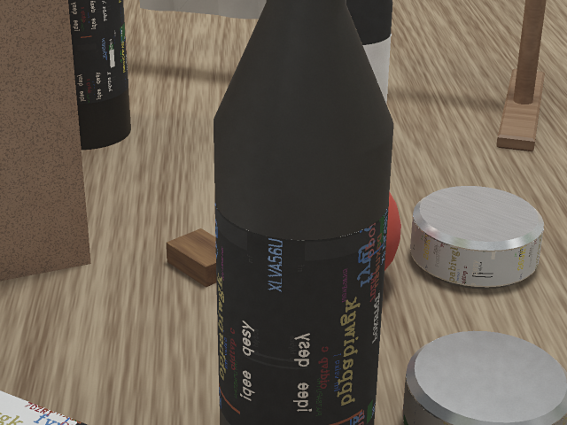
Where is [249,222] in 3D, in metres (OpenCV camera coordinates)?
(-0.014, 0.004, 0.437)

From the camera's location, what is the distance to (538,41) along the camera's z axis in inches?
35.28

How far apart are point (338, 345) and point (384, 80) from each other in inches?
13.74

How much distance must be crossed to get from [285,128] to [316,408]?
13.5 cm

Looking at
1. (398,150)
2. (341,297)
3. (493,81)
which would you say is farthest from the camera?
(493,81)

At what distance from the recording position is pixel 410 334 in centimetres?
63.6

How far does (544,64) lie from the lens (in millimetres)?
1045

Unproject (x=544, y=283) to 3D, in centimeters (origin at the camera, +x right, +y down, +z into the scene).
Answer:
(16.8, 4.6, 68.8)

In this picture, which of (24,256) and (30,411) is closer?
(30,411)

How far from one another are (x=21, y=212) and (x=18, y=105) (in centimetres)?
7.2

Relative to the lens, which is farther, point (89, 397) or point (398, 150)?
point (398, 150)

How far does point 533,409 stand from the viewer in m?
0.520

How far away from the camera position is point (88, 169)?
0.827 meters

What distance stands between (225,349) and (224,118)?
112 mm

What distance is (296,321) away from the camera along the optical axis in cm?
45.2

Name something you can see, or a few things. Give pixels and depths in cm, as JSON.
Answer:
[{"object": "can", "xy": [476, 236], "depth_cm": 67.0}]

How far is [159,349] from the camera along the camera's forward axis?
0.620 m

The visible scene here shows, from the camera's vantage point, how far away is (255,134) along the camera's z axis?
420 millimetres
